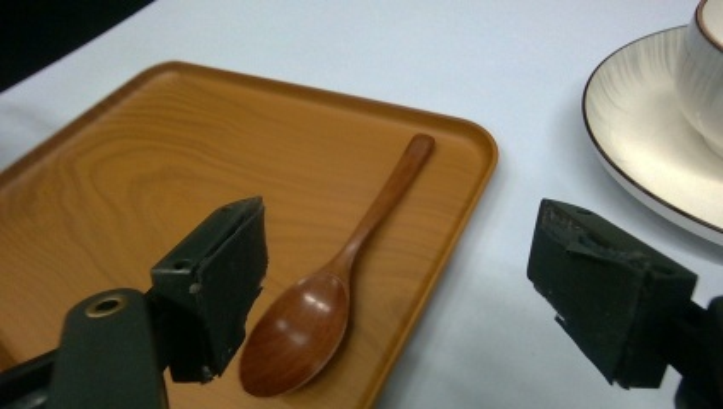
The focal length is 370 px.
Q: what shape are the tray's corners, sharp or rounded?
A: The tray's corners are rounded.
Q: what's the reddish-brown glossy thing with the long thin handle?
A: It's a spoon that looks like it's made of wood.
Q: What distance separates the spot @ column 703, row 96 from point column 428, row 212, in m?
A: roughly 0.139 m
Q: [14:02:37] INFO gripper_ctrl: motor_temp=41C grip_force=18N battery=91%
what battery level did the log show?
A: The log shows the battery at 91%.
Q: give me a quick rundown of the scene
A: A wooden-looking tray with a brown spoon on it sits on a white surface. A pale saucer with a dark rim is at the upper right, with part of a matching cup or similar piece on it. Two dark gripper jaws reach in from the left and right.
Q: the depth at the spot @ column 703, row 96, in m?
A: Estimated at 0.170 m.
